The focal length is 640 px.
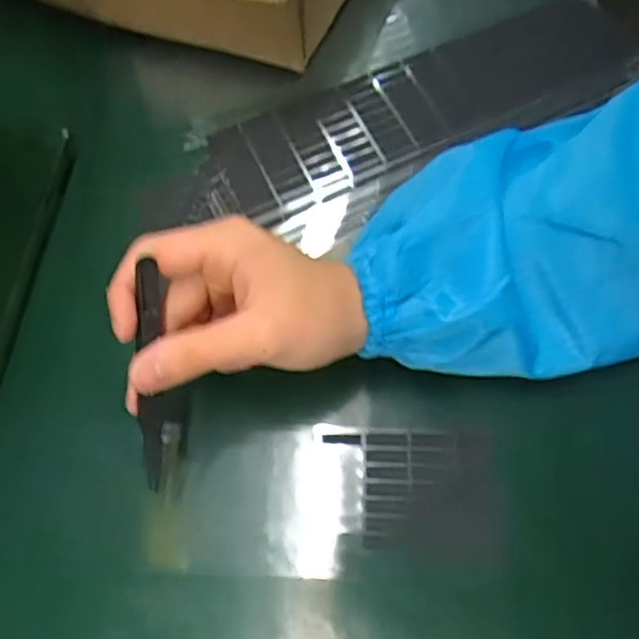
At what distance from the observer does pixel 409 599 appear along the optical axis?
1.048ft

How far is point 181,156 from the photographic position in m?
0.447

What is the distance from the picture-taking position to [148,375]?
0.932ft

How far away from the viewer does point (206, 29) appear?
16.92 inches

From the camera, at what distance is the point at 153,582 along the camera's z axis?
1.064 feet

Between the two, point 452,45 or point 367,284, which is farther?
point 452,45

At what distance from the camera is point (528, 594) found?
322 millimetres

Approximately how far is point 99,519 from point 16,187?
9.38 inches

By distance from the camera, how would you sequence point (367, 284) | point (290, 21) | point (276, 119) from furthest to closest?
1. point (276, 119)
2. point (290, 21)
3. point (367, 284)

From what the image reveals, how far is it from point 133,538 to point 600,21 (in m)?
0.463

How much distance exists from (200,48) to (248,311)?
25.1 cm

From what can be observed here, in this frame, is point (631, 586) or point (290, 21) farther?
point (290, 21)

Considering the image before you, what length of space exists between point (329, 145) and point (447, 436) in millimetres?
204

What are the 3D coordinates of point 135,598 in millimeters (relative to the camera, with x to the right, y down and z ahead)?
(-92, 140, 321)

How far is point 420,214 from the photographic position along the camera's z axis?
321 mm

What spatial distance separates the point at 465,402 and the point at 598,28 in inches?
11.81

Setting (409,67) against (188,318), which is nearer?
(188,318)

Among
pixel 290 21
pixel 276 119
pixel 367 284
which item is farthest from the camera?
pixel 276 119

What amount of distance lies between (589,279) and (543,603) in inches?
6.56

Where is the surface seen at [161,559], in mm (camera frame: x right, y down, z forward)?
(-81, 123, 329)

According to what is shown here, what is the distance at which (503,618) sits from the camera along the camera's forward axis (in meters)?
0.318

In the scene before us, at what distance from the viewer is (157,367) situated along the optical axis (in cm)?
28.5

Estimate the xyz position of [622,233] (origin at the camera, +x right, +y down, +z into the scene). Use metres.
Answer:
(0.155, -0.044, 0.331)
